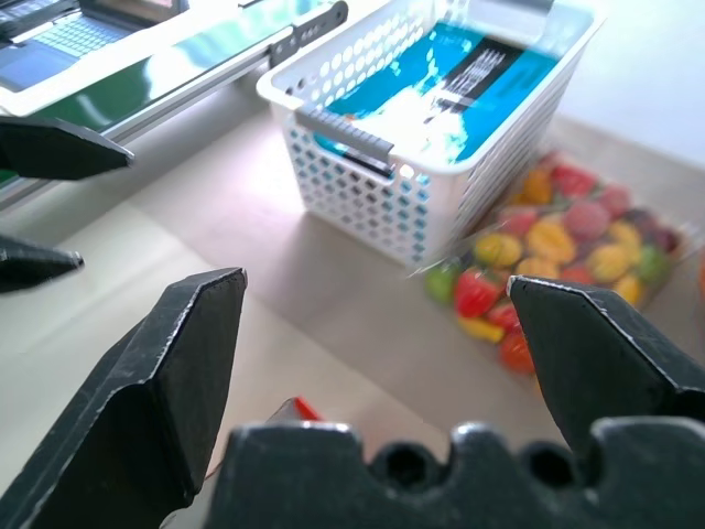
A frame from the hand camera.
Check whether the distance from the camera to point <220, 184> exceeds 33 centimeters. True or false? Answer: true
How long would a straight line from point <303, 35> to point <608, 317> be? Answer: 50.0 centimeters
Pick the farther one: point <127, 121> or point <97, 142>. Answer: point <127, 121>
